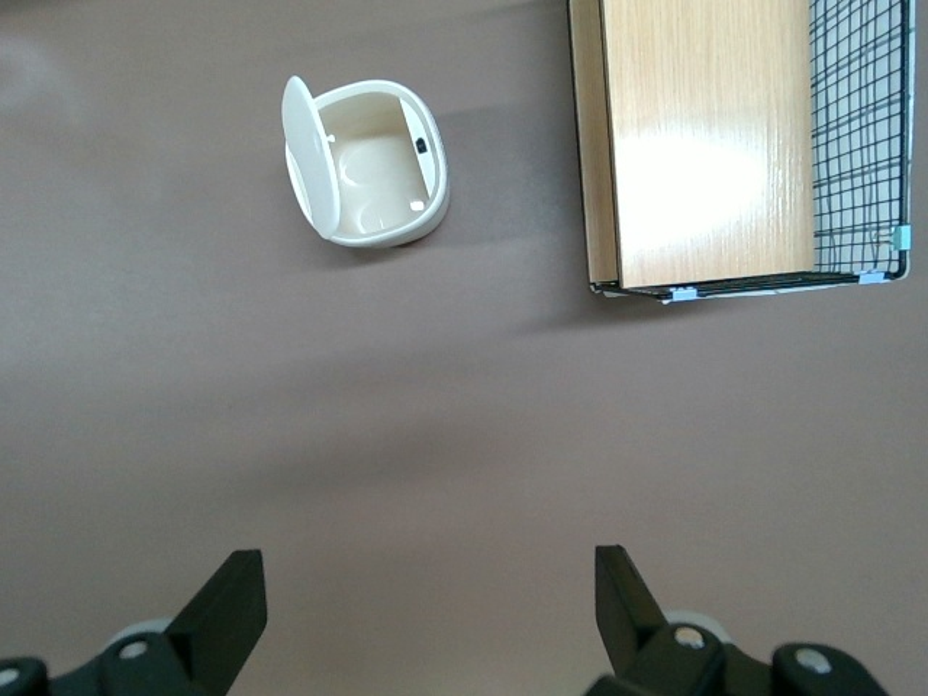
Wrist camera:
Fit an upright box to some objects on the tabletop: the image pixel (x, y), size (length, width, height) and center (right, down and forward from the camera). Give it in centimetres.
white plastic trash bin: [366, 161], [13.4, 12.8, 22.7], [-8.0, -15.6, 49.2] cm

